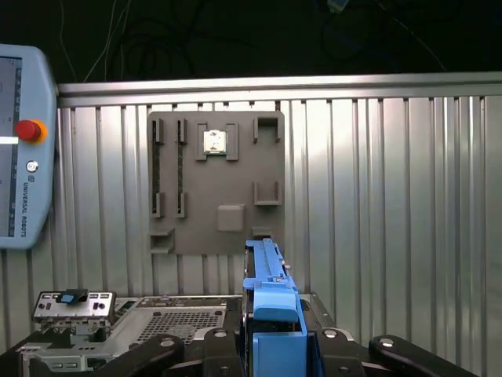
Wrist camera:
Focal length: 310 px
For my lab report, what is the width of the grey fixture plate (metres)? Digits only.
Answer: 0.201
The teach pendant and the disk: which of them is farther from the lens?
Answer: teach pendant
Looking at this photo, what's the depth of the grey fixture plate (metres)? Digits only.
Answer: 0.473
